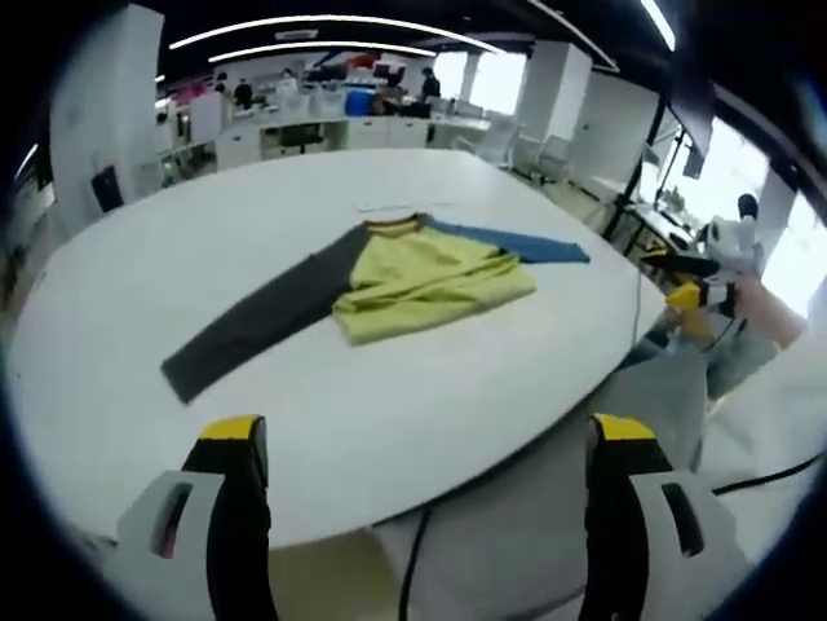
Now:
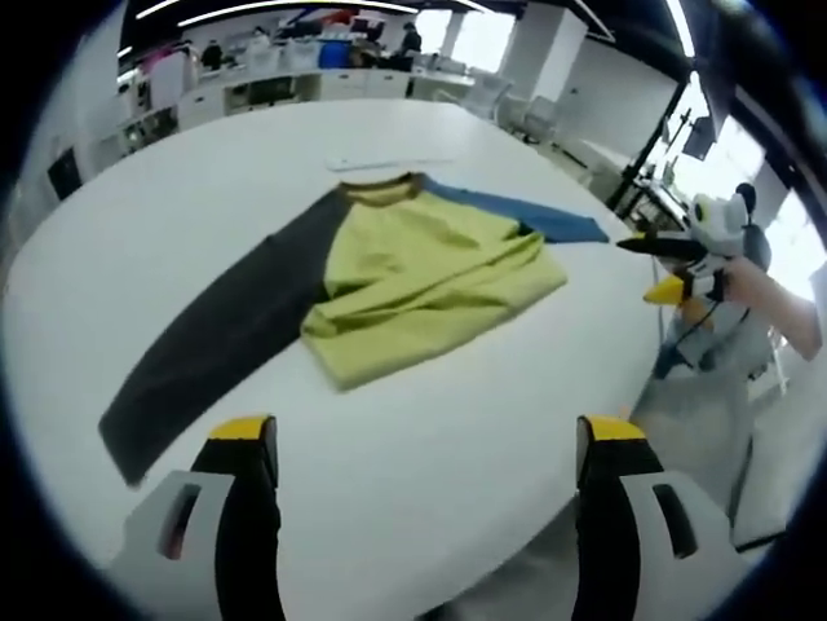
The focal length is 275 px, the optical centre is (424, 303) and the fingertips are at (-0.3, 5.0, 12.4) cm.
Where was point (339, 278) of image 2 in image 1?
[360, 279]
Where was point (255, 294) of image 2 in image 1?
[301, 288]
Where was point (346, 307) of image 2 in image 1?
[363, 295]
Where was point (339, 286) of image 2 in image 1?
[360, 284]
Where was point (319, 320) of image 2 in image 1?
[345, 302]
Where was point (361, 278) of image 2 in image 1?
[375, 280]
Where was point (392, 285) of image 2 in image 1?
[395, 284]
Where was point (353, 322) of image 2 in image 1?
[367, 305]
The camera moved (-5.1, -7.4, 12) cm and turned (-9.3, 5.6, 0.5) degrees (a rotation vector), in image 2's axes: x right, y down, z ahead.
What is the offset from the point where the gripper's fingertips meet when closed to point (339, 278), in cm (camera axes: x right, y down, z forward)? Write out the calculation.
Match in image 1: (360, 279)
Lens distortion: small
Corrected for the turn = (360, 279) rotated by (9.3, -5.6, -0.5) degrees = (328, 232)
Shift in y = 232 - 278 = -46 px
Pixels from centre = 232 - 303 = -71 px
Depth = (focal length * move down - pixels from centre * move ahead) / shift = (275 * (-7.4) - (-71) * 12) / (-46) = (-2035 - (-852)) / (-46) = -1183 / (-46) = 25.7 cm
Right of the camera ~ -8.2 cm
Down from the camera ~ -2.4 cm
From the fingertips = (right, down, depth) - fingertips = (-8.2, -2.4, 25.7) - (-0.3, 5.0, 12.4) = (-7.9, -7.4, 13.3) cm
Between the fingers? no
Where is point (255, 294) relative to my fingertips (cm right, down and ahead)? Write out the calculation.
Match in image 1: (301, 288)
Lens distortion: large, but it mostly cancels out here
Corrected for the turn = (301, 288) rotated by (9.3, -5.6, -0.5) degrees = (263, 242)
Shift in y = 242 - 294 = -52 px
Pixels from centre = 242 - 303 = -61 px
Depth = (focal length * move down - pixels from centre * move ahead) / shift = (275 * (-7.4) - (-61) * 12) / (-52) = (-2035 - (-732)) / (-52) = -1303 / (-52) = 25.1 cm
Right of the camera ~ -17.9 cm
Down from the camera ~ -1.0 cm
From the fingertips = (right, down, depth) - fingertips = (-17.9, -1.0, 25.1) - (-0.3, 5.0, 12.4) = (-17.6, -6.0, 12.7) cm
Between the fingers? no
